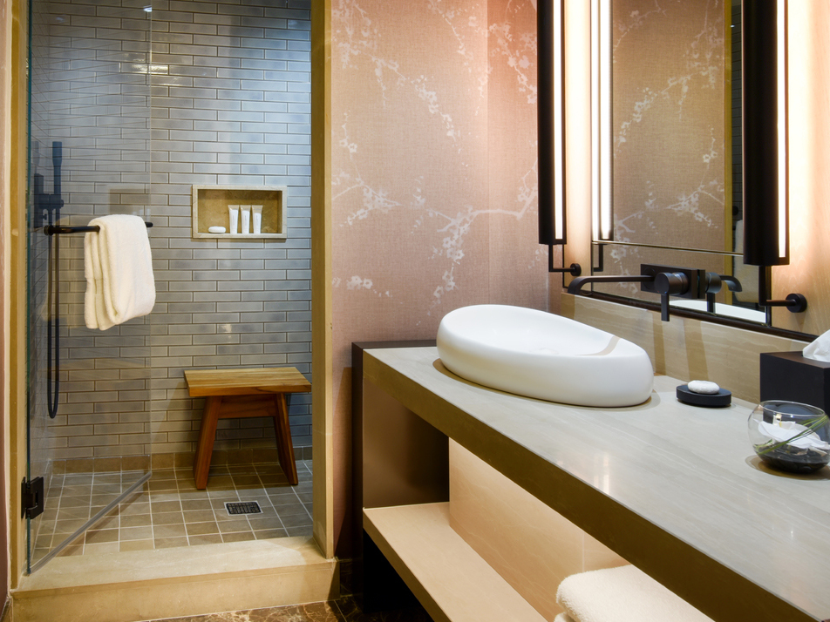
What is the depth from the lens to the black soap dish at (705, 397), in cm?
166.4
